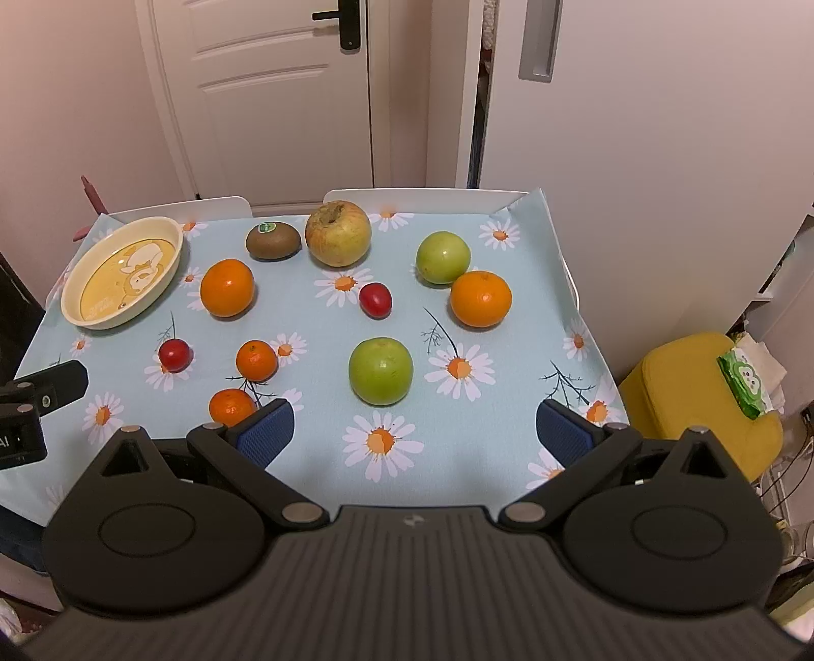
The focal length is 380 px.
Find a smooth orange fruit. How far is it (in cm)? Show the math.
Location: (482, 295)
Edges: (449, 299), (512, 299)
Size in pixels = 512 - 449 = 63 px
Real size ≈ 5.8 cm
Distance = focal length × real size / size in pixels = 380 × 5.8 / 63 = 35.0 cm
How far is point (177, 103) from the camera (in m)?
1.046
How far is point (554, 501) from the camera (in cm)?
6.0
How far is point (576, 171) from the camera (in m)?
0.508
